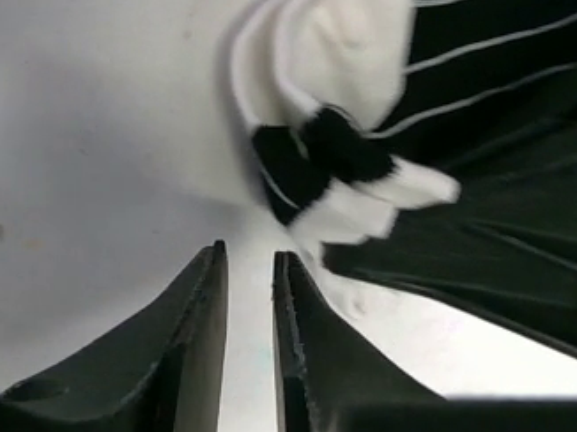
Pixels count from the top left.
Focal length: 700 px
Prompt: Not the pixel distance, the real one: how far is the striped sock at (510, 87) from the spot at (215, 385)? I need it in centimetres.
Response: ~12.3 cm.

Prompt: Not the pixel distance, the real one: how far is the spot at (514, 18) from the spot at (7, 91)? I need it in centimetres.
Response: ~13.1 cm.

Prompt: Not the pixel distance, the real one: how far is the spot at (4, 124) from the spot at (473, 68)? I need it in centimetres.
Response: ~12.0 cm.

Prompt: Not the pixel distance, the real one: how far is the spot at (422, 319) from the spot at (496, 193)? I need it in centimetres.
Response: ~9.3 cm.

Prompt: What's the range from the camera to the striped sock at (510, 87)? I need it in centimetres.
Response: ~19.5 cm.

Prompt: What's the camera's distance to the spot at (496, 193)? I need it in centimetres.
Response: ~16.5 cm.

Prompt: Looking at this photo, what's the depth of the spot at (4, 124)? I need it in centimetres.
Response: ~13.0 cm.

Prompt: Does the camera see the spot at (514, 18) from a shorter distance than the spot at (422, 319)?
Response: Yes.

